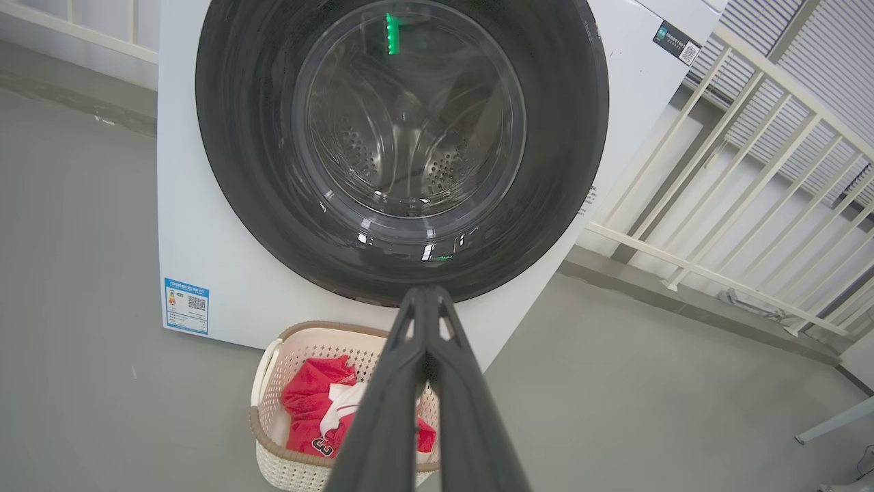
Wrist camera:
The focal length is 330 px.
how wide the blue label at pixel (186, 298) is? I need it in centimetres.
about 7.5cm
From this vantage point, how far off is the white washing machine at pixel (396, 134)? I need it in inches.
about 18.4in
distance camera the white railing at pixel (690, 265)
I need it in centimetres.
about 176.4cm
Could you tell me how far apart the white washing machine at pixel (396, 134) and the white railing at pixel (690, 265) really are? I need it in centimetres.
about 192.8cm
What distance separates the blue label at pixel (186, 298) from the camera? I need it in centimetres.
about 54.3cm
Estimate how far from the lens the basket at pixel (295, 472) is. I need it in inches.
about 16.0in
